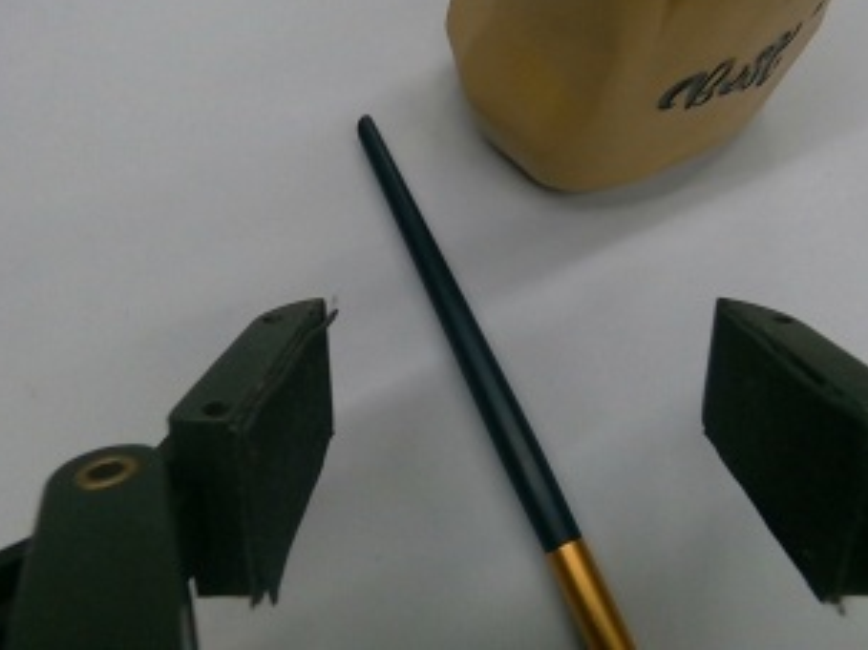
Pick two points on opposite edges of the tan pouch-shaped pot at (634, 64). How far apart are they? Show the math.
Physical size ~ 7.0 cm
Edge pixels: (459, 77), (780, 77)
Size in the image = 780 - 459 = 321 px
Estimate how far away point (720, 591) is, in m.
0.113
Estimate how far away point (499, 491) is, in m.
0.121
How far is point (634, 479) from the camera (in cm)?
12.2
